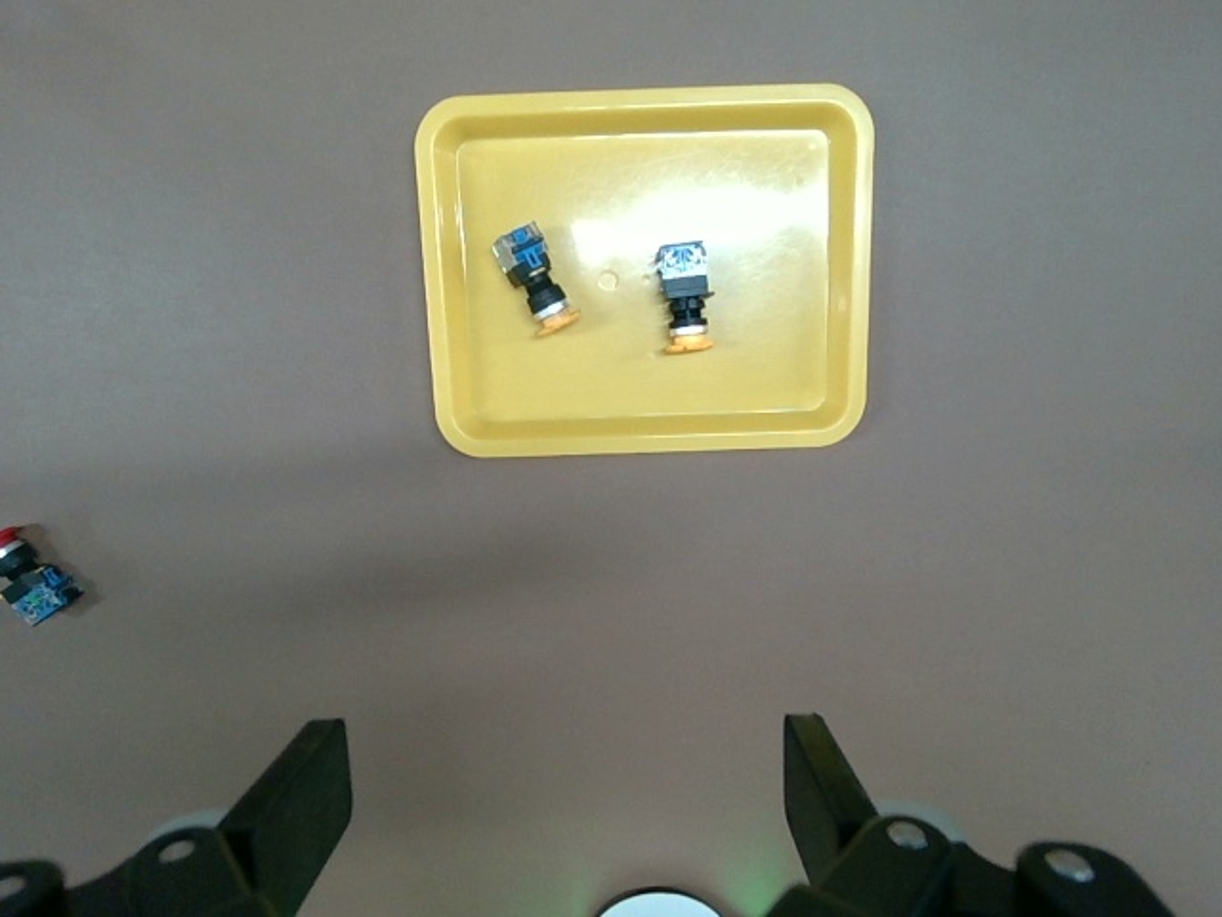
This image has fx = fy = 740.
The width of the yellow tray is 328 mm.
Seen from the camera, the yellow tray lies at a depth of 556 mm.
